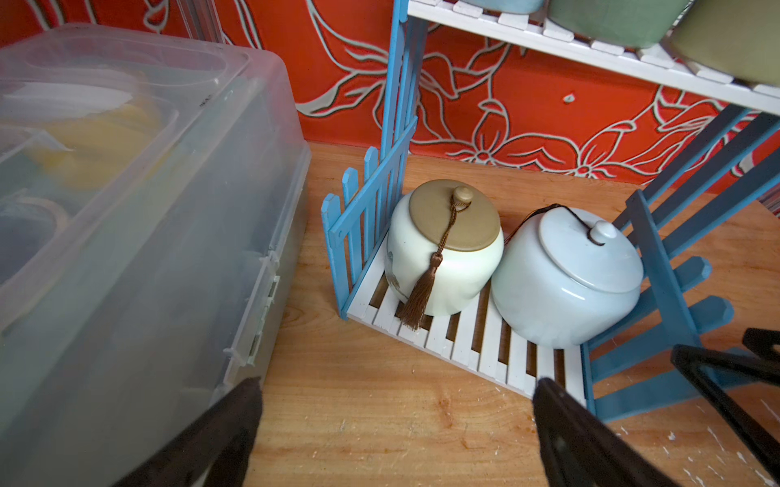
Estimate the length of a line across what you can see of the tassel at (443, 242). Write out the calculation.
Real size ~ 14.9 cm
Opposite edges: (407, 325), (467, 188)
Size in pixels = sqrt((467 - 407)**2 + (325 - 188)**2) = 150 px
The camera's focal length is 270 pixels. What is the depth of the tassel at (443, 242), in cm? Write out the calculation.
Depth = focal length * real size / size in pixels = 270 * 14.9 / 150 = 26.8 cm
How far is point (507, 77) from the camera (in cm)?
47.2
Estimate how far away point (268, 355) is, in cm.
26.5
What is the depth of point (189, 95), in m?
0.18
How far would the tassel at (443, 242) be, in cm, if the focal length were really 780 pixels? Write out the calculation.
Depth = focal length * real size / size in pixels = 780 * 14.9 / 150 = 77.5 cm
